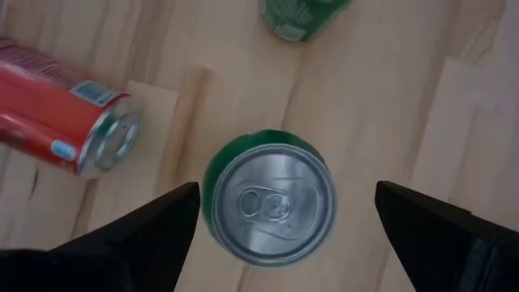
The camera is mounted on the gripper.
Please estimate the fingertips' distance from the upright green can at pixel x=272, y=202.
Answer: The gap is 0.7 cm.
